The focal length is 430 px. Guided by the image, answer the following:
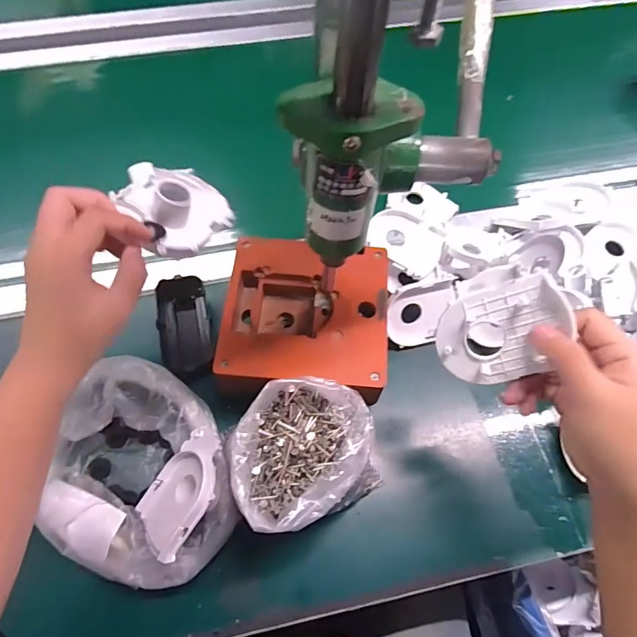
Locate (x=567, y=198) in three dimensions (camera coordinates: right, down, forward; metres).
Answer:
(0.303, -0.143, 0.562)

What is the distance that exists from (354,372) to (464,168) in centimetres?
18.0

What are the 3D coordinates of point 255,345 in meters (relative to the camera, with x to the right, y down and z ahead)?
(-0.058, 0.027, 0.391)

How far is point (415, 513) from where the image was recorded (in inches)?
16.87

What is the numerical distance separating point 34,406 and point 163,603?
0.663 ft

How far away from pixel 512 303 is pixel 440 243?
0.695 feet

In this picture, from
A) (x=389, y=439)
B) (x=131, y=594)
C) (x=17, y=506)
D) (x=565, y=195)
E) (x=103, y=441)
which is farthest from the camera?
(x=565, y=195)

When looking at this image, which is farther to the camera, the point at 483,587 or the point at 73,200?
the point at 483,587

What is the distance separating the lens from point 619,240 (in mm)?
528

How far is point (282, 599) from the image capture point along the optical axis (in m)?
0.34

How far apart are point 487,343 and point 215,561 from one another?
28.8cm

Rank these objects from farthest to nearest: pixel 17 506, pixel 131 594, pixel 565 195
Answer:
pixel 565 195, pixel 131 594, pixel 17 506

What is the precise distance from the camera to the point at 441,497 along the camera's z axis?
0.42 meters

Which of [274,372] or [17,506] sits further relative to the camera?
[274,372]

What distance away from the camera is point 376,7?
0.638 ft

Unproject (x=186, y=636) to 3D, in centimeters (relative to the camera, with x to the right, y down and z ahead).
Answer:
(-10.8, 25.9, 32.2)

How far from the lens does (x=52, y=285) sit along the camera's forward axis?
25.9cm

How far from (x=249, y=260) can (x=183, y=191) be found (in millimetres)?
114

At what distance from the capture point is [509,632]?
1.583 feet

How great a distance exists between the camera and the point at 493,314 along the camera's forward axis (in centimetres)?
29.4

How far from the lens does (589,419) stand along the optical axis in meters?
0.26

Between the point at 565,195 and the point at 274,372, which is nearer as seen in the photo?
the point at 274,372

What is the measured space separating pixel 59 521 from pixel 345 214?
1.091 ft
